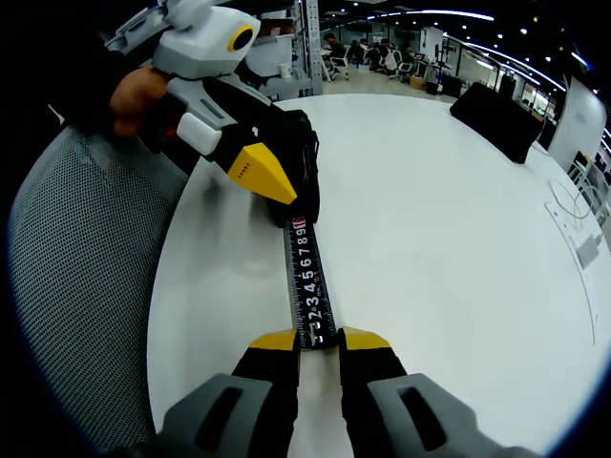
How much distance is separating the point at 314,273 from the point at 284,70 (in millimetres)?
1128

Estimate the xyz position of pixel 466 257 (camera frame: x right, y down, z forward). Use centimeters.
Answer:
(13.9, 2.0, 14.5)

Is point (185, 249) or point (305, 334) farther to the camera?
point (185, 249)

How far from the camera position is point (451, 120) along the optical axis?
1.096ft

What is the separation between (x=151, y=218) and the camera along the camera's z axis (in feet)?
0.644

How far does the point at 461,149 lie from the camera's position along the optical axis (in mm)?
255

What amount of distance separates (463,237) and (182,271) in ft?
0.886

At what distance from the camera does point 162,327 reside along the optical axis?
4.99 inches

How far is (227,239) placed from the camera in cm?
17.7

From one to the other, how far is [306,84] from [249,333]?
1.003 metres

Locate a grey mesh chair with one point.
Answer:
[76, 286]

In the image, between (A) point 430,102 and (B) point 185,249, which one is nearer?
(B) point 185,249

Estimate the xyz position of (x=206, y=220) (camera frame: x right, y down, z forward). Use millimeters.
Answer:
(-114, -15, 194)

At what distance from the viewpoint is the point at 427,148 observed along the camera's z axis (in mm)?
250

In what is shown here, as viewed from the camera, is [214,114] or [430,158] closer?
[214,114]

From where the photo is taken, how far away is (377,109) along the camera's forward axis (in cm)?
34.8

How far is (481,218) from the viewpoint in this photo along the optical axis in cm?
16.9

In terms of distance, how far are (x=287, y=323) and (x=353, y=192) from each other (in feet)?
0.457
